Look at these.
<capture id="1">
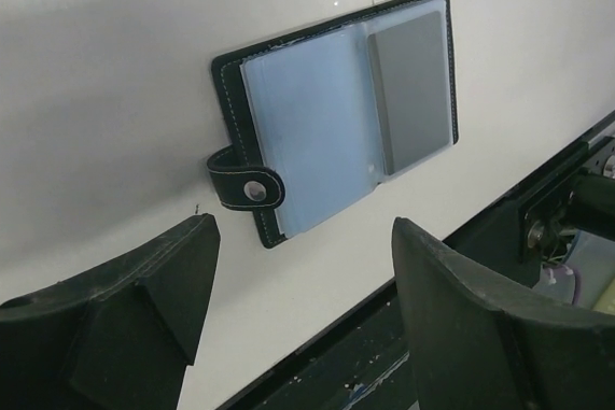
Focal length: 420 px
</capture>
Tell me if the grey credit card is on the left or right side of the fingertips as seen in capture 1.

right

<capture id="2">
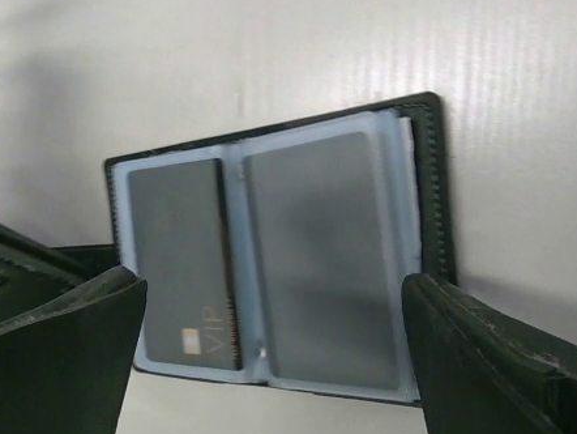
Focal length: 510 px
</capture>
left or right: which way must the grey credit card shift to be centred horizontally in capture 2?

right

